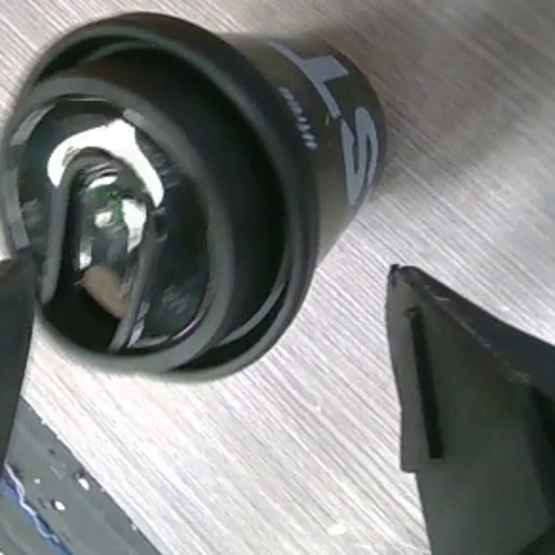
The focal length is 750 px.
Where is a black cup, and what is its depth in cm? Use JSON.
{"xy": [185, 168], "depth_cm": 14.8}
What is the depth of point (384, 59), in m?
0.232
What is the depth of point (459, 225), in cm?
23.5
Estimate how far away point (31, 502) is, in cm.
39.8
